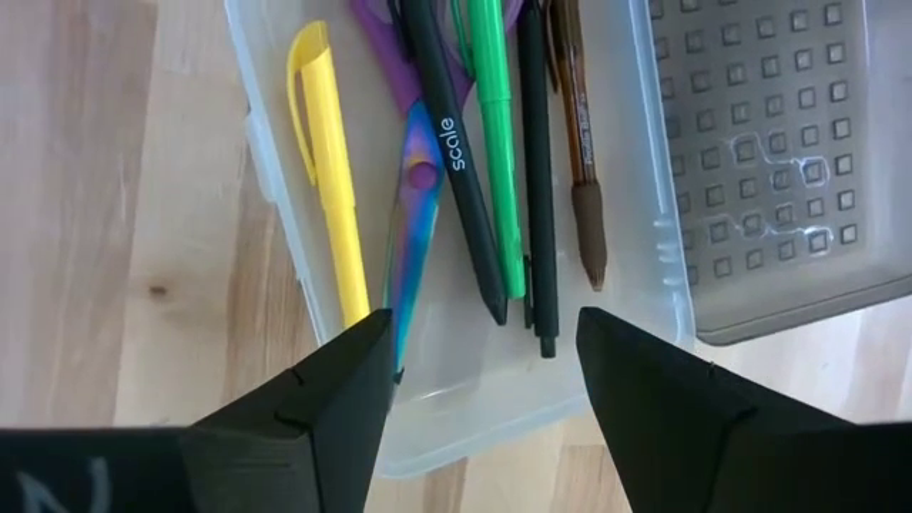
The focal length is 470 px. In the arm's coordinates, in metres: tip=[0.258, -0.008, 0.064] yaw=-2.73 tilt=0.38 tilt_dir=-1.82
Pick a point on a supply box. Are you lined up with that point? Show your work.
Supply box: at (636, 285)
Where the gripper would land: (435, 290)
Error right in the image ≈ 0.092 m
Error up in the image ≈ -0.001 m
Image right, in the arm's axes = (cos(yaw), sin(yaw)) = (cos(-2.73), sin(-2.73)) = (-0.916, -0.400)
Image up, in the arm's axes = (-sin(yaw), cos(yaw)) = (0.400, -0.916)
Move = error right × image right + error up × image up = 0.092 × (-0.916, -0.400) + (-0.001) × (0.400, -0.916) = (-0.085, -0.036) m
Target = tip + move = (0.258, -0.008) + (-0.085, -0.036) = (0.173, -0.044) m
Distance to move = √((-0.085)² + (-0.036)²) = 0.092 m
Lined up (within 0.02 m)? 0.092 ≥ 0.02, so no
